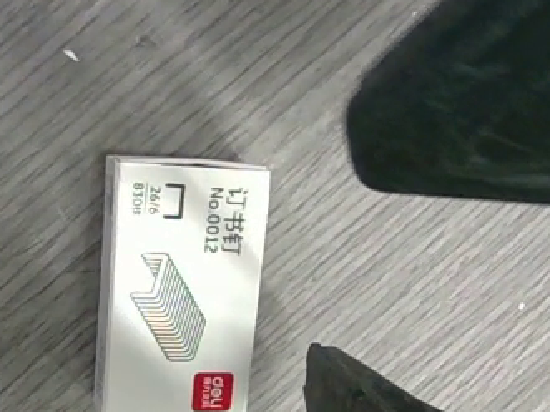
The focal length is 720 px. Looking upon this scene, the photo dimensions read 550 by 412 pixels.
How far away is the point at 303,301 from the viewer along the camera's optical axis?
167mm

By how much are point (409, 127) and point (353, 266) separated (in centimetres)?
9.0

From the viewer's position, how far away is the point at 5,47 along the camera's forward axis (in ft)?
0.449

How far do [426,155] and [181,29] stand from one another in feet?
0.260

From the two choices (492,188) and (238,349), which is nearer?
(492,188)

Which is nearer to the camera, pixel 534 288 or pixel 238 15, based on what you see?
pixel 238 15

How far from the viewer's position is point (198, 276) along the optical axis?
14.1 cm

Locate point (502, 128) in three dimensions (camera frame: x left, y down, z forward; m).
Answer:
(-0.023, -0.008, 0.081)

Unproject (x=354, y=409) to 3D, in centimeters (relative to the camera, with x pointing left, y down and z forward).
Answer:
(-1.2, 3.2, 11.2)

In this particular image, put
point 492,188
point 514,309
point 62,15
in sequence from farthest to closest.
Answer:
point 514,309, point 62,15, point 492,188

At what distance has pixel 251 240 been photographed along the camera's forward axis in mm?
143

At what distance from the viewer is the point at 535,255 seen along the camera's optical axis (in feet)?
0.617

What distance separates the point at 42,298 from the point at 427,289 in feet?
0.299

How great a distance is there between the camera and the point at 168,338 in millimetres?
140

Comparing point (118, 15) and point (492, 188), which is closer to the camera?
point (492, 188)

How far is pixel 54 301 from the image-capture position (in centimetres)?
14.7

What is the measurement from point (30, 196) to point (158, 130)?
0.098 ft

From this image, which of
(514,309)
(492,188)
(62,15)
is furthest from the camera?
(514,309)

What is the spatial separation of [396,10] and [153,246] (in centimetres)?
7.5

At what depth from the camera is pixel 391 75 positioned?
8.3cm

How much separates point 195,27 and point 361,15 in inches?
1.46

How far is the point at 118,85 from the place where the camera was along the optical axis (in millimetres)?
146

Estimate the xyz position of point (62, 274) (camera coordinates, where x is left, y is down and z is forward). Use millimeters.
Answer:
(45, 14, 147)
